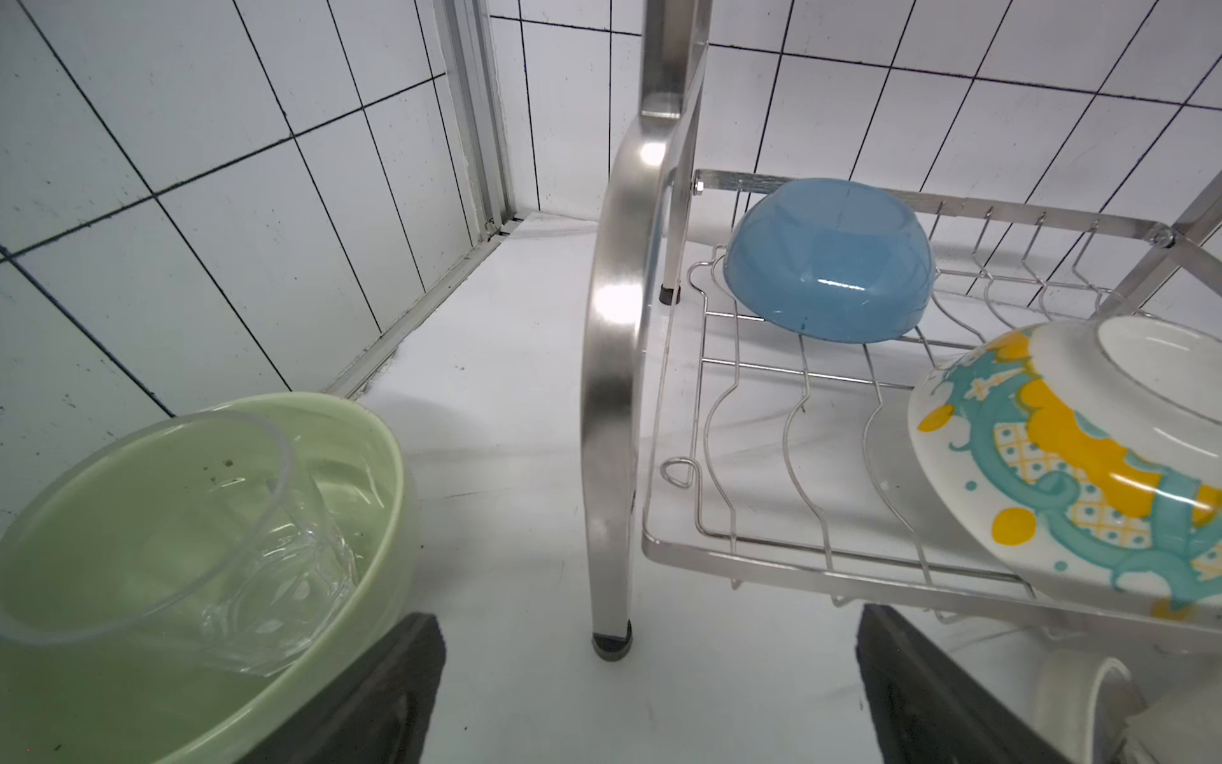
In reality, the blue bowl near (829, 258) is 3.7 inches wide.
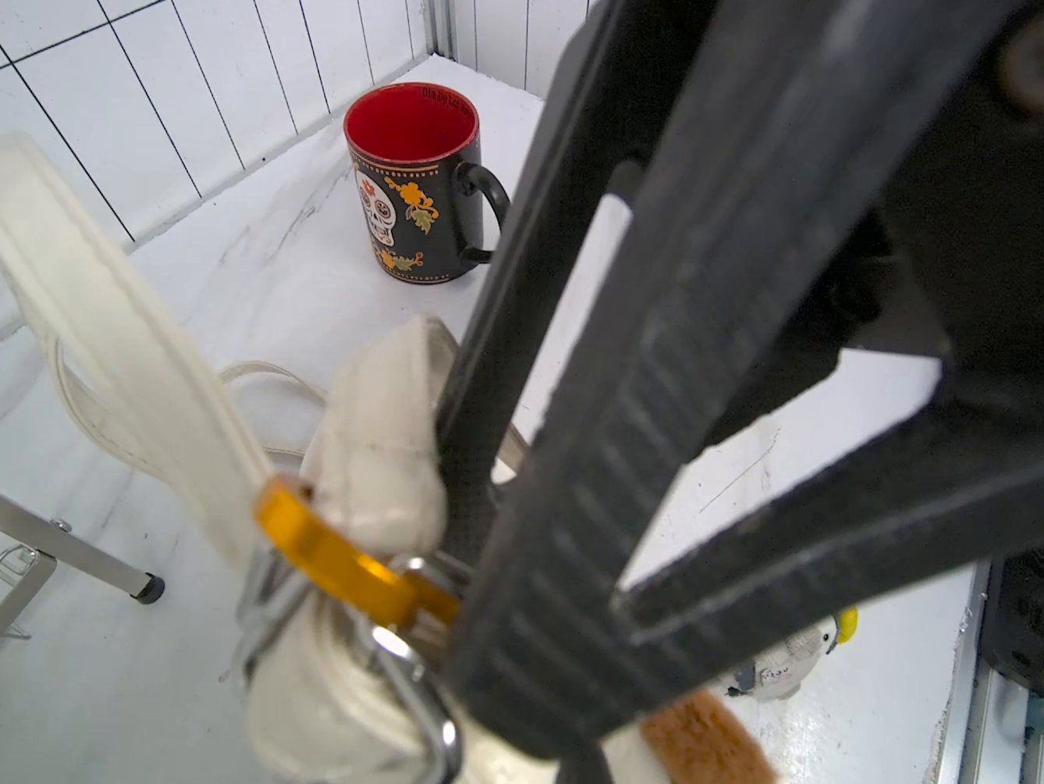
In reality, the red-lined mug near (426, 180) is 3.8 inches wide.
